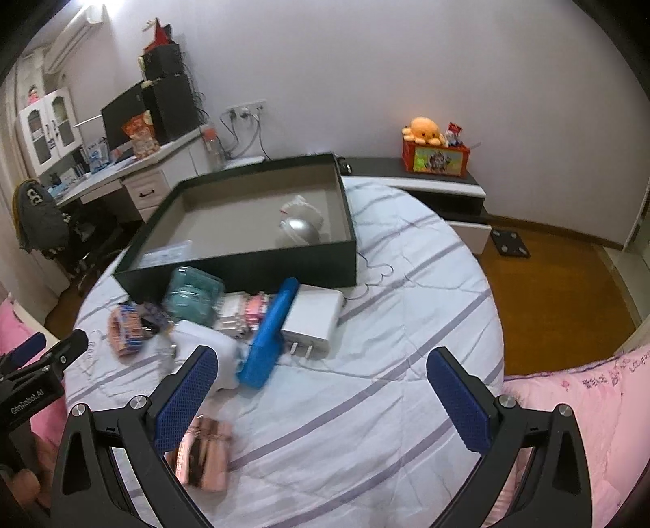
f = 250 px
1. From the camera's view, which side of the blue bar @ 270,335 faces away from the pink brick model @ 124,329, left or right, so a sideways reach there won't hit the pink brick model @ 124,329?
Right
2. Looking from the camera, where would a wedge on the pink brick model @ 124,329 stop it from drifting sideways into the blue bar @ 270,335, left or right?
Right
